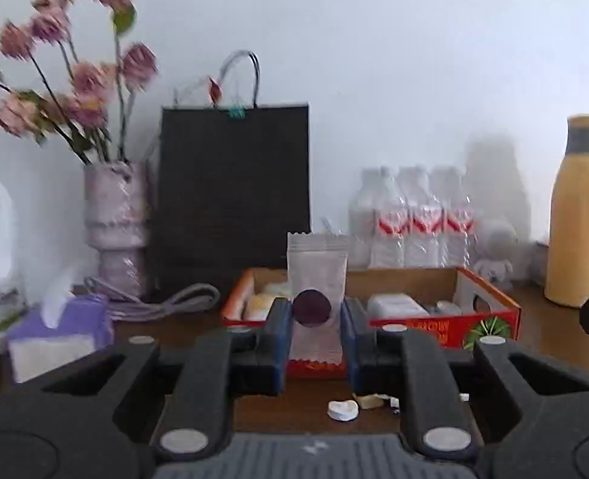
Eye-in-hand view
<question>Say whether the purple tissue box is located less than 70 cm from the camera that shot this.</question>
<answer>Yes</answer>
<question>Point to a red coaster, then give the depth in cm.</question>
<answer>Not in the image</answer>
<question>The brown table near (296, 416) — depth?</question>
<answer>39.0 cm</answer>
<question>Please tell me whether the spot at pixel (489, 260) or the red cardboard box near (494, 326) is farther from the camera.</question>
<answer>The spot at pixel (489, 260)</answer>
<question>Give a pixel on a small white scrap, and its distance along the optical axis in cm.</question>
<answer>(344, 410), 38.4 cm</answer>
